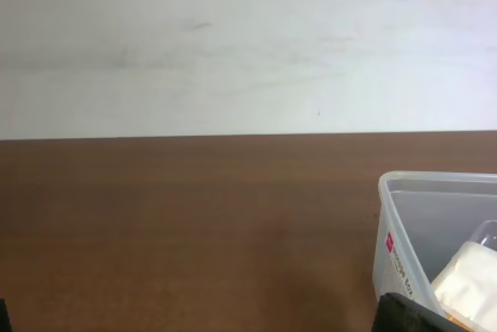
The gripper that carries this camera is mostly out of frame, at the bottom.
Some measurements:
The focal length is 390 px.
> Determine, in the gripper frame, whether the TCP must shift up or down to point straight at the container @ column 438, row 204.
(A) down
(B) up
A
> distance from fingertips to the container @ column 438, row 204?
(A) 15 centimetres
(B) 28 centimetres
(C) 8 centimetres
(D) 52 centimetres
B
